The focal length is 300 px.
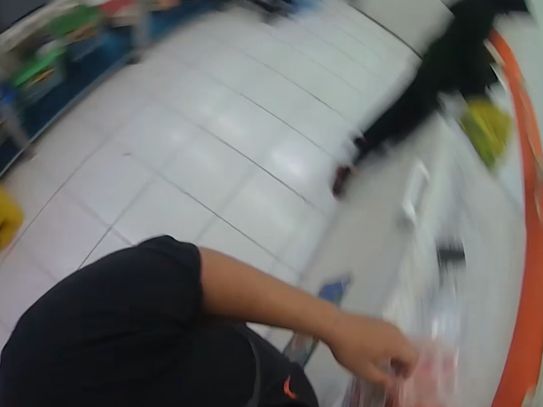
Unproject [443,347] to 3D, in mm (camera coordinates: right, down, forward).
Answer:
(326, 249, 444)

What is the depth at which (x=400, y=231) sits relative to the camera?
87.8 cm

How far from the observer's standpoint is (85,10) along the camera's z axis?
4.132ft

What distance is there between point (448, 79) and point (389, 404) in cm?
143.5

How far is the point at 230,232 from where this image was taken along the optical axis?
4.745 ft

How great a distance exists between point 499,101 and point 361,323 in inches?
55.21

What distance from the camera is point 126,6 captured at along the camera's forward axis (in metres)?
1.612

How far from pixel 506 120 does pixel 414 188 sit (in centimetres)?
69.8

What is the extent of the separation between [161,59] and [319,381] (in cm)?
195.8

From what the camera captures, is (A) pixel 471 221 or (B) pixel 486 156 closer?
(A) pixel 471 221

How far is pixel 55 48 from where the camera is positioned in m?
1.139

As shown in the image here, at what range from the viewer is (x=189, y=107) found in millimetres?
1708

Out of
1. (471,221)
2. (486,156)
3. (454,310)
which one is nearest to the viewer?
(454,310)

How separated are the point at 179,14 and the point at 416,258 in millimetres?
2286

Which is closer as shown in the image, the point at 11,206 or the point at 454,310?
the point at 454,310

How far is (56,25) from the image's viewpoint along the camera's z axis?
3.499 feet

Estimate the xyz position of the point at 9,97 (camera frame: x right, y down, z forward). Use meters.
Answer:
(-1.228, -0.563, 0.991)

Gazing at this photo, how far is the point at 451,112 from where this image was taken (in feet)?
3.832

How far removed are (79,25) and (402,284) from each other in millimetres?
1967

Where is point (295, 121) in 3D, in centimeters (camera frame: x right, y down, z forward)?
(16.0, -53.0, 190.5)

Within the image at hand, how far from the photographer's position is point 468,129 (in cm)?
108.7

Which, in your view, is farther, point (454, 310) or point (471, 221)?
point (471, 221)

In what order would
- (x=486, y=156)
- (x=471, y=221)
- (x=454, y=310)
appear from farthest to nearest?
(x=486, y=156), (x=471, y=221), (x=454, y=310)
